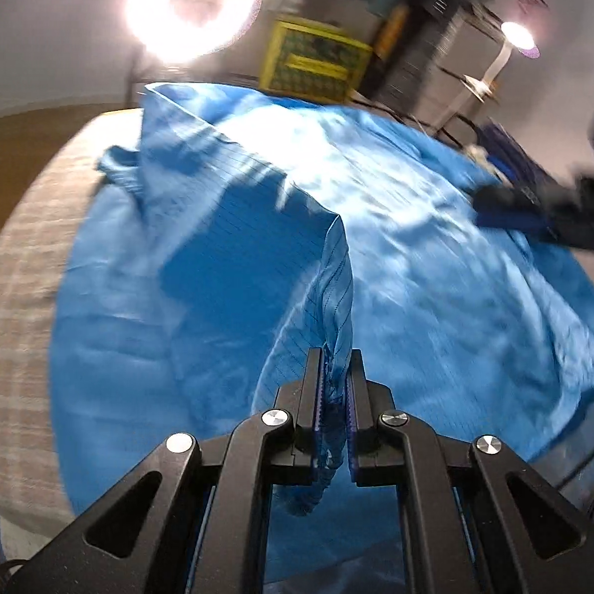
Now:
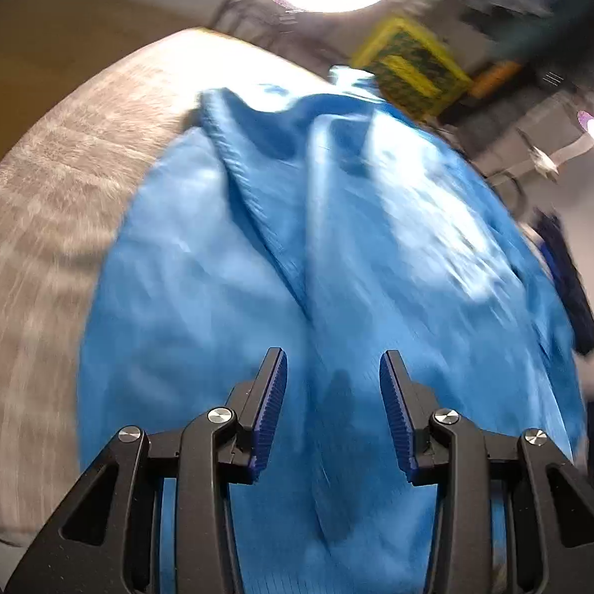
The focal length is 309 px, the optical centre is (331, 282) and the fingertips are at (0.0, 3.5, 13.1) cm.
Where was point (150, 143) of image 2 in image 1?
[83, 210]
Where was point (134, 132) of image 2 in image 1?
[70, 207]
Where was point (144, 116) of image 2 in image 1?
[75, 194]
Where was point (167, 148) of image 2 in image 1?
[91, 208]
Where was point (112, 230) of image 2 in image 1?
[63, 272]
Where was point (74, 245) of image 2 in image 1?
[42, 291]
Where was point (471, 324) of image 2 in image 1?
[408, 246]
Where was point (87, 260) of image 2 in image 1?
[50, 296]
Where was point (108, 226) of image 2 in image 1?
[61, 271]
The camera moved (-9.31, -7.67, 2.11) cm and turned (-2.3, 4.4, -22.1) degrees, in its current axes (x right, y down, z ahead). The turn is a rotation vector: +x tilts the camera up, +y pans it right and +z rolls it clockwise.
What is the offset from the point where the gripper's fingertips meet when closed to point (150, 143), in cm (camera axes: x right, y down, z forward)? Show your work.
Match in image 1: (83, 210)
Lens distortion: too large to triangulate
Depth by eye: about 20.3 cm
Right of the camera: about -14.8 cm
Down from the camera: about -11.5 cm
Offset = (right, down, depth) - fingertips = (-14.8, -11.5, 20.3) - (0.0, 3.5, 13.1) = (-14.8, -15.0, 7.2) cm
If I closed now, would that point be between the fingertips? no
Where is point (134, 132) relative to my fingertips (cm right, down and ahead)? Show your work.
Match in image 1: (70, 207)
Lens distortion: too large to triangulate
Depth by eye: about 19.9 cm
Right of the camera: about -16.7 cm
Down from the camera: about -12.8 cm
Offset = (right, down, depth) - fingertips = (-16.7, -12.8, 19.9) - (0.0, 3.5, 13.1) = (-16.7, -16.3, 6.8) cm
If I closed now, would that point be between the fingertips? no
